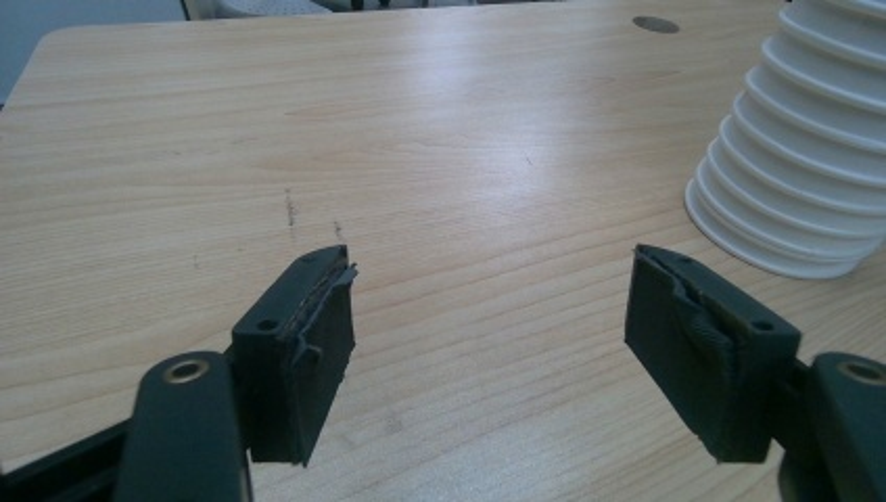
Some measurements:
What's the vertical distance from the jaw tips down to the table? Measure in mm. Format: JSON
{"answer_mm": 66}

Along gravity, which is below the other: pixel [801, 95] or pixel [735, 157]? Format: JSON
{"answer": "pixel [735, 157]"}

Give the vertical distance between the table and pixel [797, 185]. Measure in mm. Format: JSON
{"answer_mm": 45}

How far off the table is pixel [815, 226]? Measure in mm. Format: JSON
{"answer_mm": 30}

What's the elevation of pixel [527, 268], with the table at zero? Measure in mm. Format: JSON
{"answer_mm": 0}

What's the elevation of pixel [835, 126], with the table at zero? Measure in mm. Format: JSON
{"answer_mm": 72}

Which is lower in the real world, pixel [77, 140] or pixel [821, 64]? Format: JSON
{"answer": "pixel [77, 140]"}

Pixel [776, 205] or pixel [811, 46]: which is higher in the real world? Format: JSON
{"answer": "pixel [811, 46]"}

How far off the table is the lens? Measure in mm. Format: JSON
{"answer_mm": 150}

